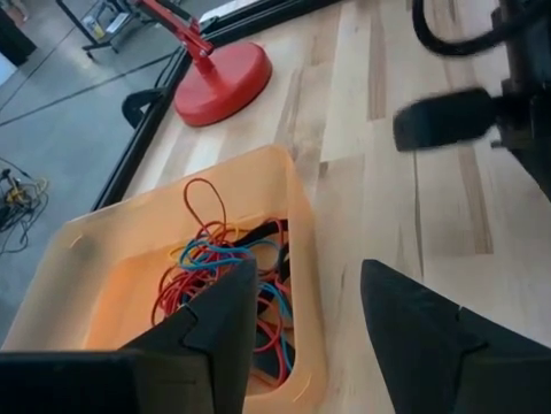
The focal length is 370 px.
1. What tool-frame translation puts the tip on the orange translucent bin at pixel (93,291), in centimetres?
Left by 20.0 centimetres / down by 15.3 centimetres / forward by 23.3 centimetres.
